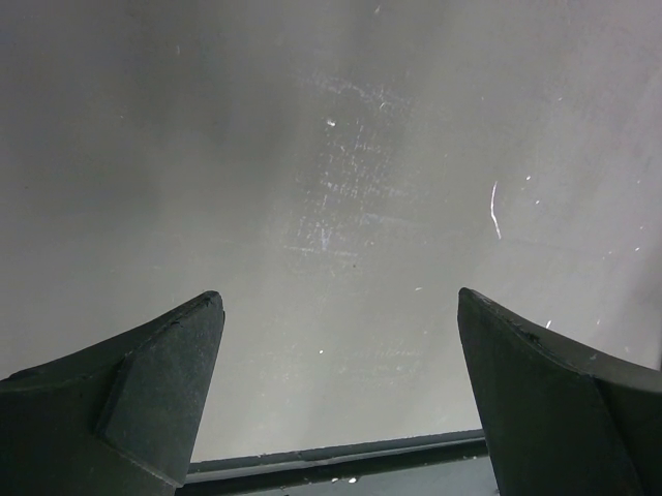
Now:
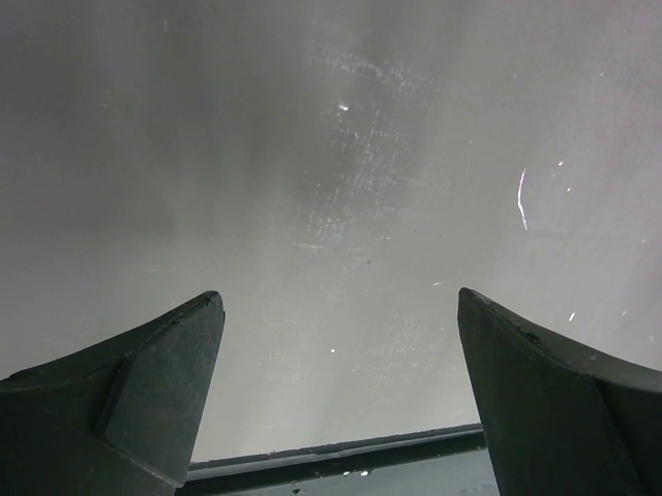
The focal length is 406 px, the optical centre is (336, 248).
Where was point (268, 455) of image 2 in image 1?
[258, 457]
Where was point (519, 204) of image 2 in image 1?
[492, 214]
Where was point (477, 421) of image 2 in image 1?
[466, 426]
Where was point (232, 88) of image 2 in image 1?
[233, 104]
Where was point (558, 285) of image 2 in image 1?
[533, 293]
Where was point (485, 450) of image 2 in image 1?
[473, 457]
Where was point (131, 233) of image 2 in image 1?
[138, 232]
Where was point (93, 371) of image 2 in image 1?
on the gripper
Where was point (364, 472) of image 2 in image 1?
[352, 479]
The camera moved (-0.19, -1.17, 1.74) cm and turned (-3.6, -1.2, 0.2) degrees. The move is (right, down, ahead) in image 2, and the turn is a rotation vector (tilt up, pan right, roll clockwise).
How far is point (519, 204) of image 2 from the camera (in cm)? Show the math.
In image 1: (492, 214)
Lens distortion: small
Corrected for the turn = (492, 214) rotated by (3.6, 1.2, -0.2) degrees = (503, 187)
Disparity in y = 187 - 204 = -17 px
Pixels from centre = 187 - 248 = -61 px
Depth = (focal length * move down - pixels from centre * move ahead) / disparity = (406 * (-1.17) - (-61) * 1.74) / (-17) = (-475.02 - (-106.14)) / (-17) = -368.88 / (-17) = 21.7 cm
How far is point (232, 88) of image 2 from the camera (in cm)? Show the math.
In image 1: (233, 104)
Lens distortion: small
Corrected for the turn = (233, 104) rotated by (3.6, 1.2, -0.2) degrees = (239, 76)
Disparity in y = 76 - 88 = -12 px
Pixels from centre = 76 - 248 = -172 px
Depth = (focal length * move down - pixels from centre * move ahead) / disparity = (406 * (-1.17) - (-172) * 1.74) / (-12) = (-475.02 - (-299.28)) / (-12) = -175.74 / (-12) = 14.6 cm
